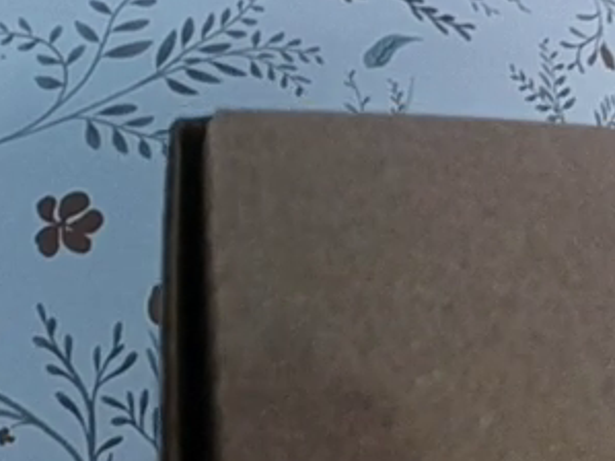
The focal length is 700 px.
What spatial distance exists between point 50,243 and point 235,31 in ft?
0.266

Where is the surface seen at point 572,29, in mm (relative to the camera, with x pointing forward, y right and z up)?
(246, 102, 75)

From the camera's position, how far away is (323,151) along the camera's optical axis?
66 millimetres

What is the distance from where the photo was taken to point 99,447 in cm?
14.1

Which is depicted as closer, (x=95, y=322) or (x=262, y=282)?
(x=262, y=282)

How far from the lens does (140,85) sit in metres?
0.176

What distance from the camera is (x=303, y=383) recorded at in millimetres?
51

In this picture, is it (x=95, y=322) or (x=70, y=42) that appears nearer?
(x=95, y=322)

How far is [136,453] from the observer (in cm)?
14.3

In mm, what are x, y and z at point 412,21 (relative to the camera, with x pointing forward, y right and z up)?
(217, 35, 66)

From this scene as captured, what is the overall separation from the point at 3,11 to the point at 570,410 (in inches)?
6.82

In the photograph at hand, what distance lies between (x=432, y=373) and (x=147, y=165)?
0.128 m

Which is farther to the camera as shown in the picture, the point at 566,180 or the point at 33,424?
the point at 33,424

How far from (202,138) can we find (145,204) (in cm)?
10.2

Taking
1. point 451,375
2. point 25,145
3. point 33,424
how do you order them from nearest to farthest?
point 451,375 < point 33,424 < point 25,145

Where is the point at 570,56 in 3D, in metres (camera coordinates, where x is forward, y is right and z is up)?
(0.240, 0.097, 0.062)

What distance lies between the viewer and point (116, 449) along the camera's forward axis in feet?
0.465

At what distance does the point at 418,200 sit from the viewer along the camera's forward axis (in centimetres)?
6.3

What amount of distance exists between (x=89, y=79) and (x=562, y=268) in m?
0.143

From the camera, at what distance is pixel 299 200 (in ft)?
0.203

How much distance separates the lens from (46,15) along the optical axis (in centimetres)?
17.5

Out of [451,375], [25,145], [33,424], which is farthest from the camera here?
[25,145]
